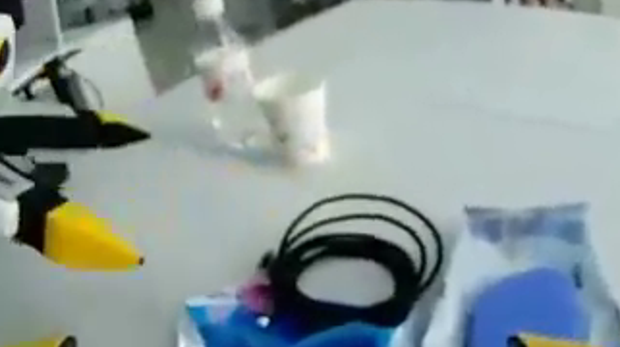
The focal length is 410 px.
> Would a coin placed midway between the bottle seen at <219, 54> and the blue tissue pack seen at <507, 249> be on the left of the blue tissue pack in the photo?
yes
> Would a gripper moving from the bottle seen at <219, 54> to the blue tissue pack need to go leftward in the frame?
no
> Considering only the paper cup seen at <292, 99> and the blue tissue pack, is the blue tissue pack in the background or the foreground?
the foreground
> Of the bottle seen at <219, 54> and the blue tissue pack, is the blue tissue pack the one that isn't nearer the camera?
no
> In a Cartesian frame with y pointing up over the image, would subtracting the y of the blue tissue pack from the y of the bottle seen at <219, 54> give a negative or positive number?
positive
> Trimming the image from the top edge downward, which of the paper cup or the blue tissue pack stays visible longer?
the blue tissue pack
